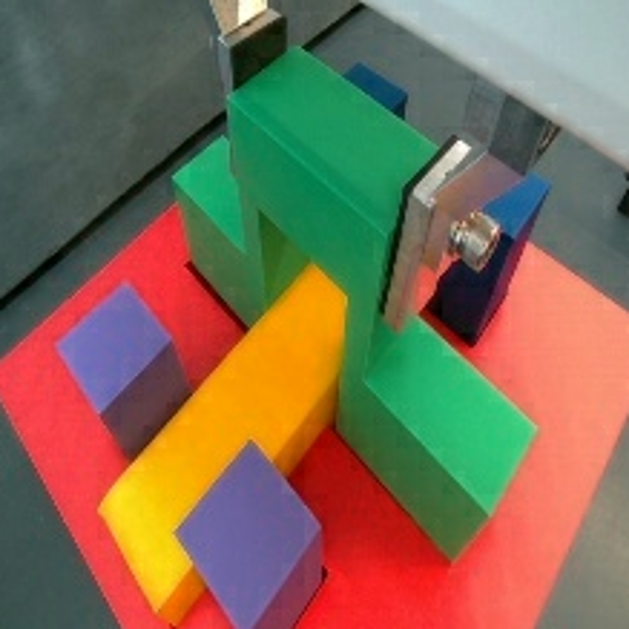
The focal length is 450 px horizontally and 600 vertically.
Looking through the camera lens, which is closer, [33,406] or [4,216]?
[33,406]

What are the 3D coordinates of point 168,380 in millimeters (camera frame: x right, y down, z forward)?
(-54, 18, 163)

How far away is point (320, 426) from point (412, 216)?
98 millimetres

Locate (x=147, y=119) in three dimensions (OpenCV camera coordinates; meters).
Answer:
(-0.128, -0.113, 0.339)

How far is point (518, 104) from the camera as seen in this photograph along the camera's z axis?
0.089 m

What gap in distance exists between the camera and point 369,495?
18.5cm

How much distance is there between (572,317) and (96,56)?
332mm

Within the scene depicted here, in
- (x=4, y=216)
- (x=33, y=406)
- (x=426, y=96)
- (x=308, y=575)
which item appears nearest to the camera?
(x=308, y=575)

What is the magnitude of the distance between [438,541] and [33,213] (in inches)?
11.71

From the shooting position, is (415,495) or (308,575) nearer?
(308,575)

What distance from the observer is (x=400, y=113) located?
21.5cm

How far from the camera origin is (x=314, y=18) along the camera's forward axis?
41.7cm

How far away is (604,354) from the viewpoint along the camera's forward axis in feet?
0.694

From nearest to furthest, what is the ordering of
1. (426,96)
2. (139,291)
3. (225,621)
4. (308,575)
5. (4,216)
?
(308,575) → (225,621) → (139,291) → (4,216) → (426,96)

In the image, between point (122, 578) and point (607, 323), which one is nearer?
point (122, 578)

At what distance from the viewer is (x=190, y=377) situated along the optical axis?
20.9cm

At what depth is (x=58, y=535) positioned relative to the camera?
0.230 meters

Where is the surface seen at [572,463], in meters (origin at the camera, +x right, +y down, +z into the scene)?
(0.107, 0.046, 0.189)

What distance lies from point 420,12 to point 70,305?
21.6cm

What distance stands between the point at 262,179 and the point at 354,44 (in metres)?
0.321

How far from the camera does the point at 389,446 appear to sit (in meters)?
0.173

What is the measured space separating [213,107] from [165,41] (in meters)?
0.052

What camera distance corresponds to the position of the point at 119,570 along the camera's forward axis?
0.562 feet
